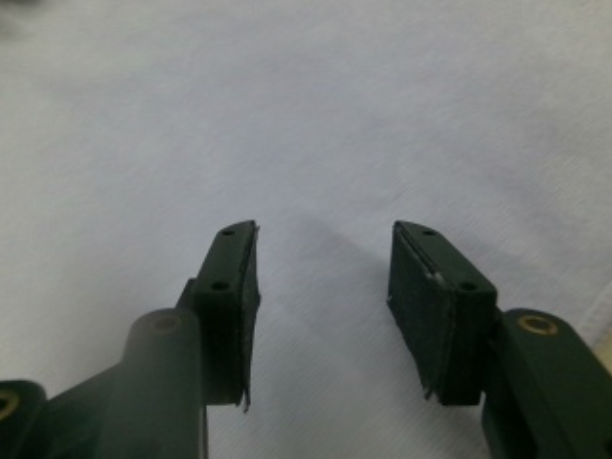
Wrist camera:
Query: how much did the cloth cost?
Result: i can't tell the price of the cloth from a photo.
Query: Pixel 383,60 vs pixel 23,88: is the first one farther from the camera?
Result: no
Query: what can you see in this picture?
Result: two dark gripper fingers are held open over a pale, whitish cloth, with nothing between them.
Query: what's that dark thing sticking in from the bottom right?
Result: it's one of the gripper's fingers.
